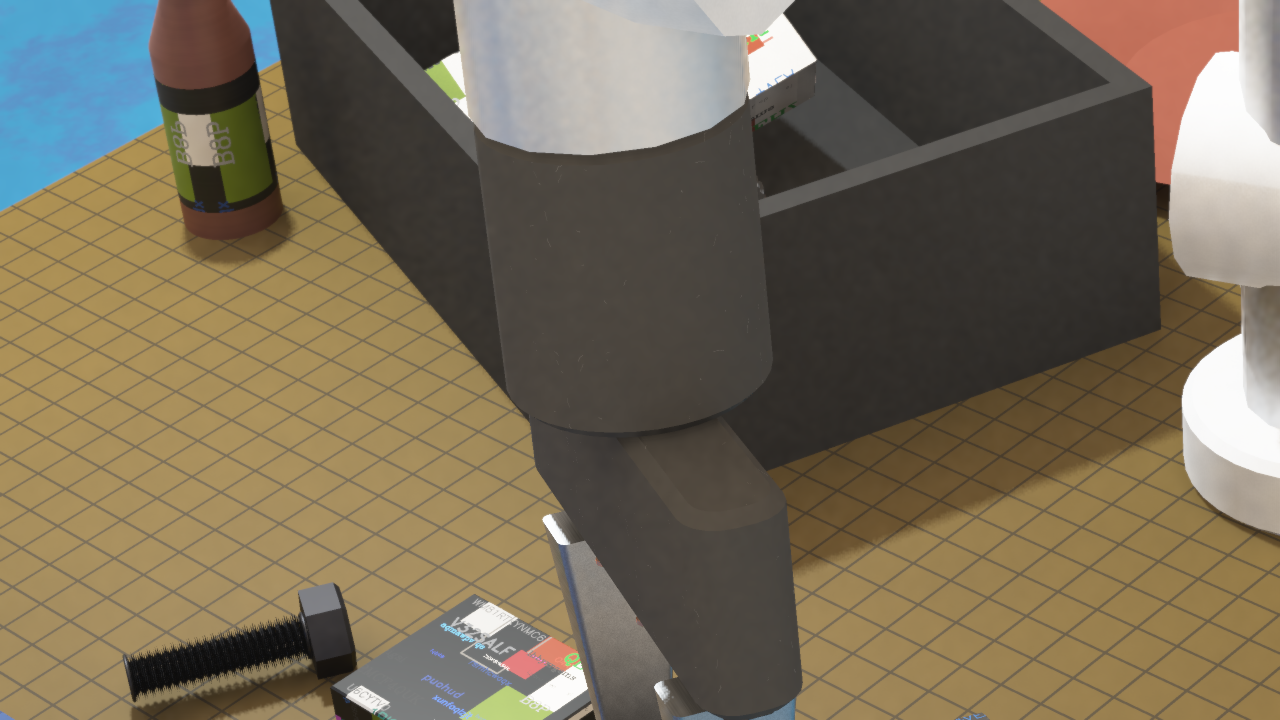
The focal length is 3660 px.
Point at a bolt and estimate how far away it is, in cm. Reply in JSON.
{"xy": [255, 646], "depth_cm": 142.4}
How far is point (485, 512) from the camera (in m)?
1.52
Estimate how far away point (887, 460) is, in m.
1.52
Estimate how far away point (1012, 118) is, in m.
1.50
